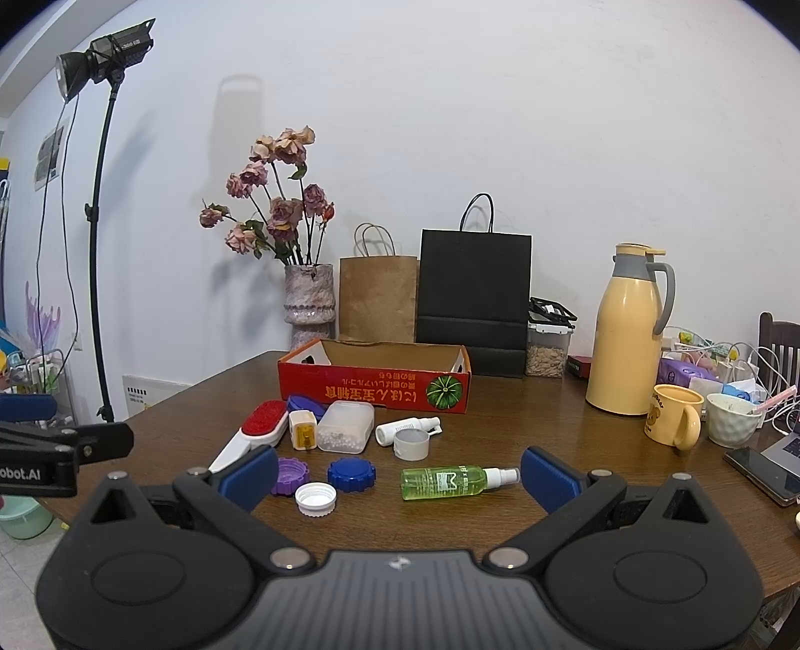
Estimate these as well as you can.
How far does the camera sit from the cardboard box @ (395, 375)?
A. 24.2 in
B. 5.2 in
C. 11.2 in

A

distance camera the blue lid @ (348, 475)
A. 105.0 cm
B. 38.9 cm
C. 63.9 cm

B

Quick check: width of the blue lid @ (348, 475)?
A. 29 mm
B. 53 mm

B

